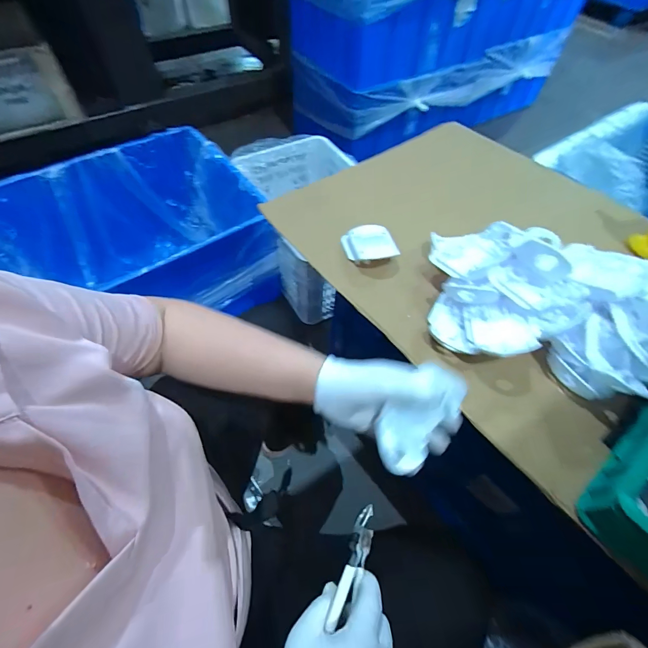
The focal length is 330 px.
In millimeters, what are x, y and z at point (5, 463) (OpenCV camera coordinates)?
(-165, 72, 172)

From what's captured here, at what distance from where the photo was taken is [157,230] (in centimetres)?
119.3

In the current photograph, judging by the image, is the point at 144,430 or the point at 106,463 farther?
the point at 144,430

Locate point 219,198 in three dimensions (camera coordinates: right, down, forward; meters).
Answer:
(-0.358, -0.431, 1.139)

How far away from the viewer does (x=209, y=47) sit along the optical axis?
206.5 centimetres

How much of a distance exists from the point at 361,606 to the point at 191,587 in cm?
15.1

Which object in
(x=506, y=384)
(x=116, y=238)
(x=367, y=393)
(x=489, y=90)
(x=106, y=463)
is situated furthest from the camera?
(x=489, y=90)

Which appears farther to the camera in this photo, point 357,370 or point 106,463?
point 357,370

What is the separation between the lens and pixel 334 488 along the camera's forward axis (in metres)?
0.88

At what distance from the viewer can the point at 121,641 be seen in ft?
0.57

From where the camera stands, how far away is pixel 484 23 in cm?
137.0

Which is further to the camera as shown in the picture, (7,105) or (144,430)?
(7,105)

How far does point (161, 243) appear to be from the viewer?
1.21 meters

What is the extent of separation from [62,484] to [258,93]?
2131 millimetres

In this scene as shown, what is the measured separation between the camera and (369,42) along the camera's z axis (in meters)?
1.24

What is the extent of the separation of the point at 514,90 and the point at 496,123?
65.1 cm

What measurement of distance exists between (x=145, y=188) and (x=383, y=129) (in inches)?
39.87

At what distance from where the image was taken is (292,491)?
86.7cm

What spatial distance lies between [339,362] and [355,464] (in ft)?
2.13

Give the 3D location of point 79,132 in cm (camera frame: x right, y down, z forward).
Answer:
(-105.5, -82.6, 143.3)

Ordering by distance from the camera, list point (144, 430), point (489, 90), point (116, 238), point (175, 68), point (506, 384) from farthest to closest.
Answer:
point (175, 68) > point (489, 90) > point (116, 238) > point (506, 384) > point (144, 430)

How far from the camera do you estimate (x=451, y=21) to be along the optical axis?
48.01 inches

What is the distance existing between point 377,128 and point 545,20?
109.7cm
